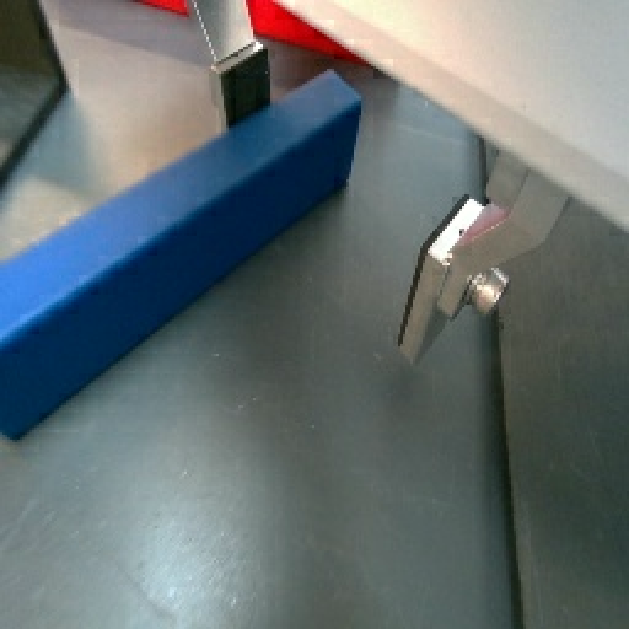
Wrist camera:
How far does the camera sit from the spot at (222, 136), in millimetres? Somewhere near 140 millimetres.
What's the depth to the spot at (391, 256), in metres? Its depth is about 0.164 metres.
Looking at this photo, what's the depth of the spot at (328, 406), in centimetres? It's about 13.4 centimetres away.
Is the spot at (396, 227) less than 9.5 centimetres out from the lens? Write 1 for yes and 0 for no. 0
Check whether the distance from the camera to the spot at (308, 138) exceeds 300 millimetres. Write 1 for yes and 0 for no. 0
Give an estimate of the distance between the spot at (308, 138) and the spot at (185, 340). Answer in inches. Approximately 2.9 inches.
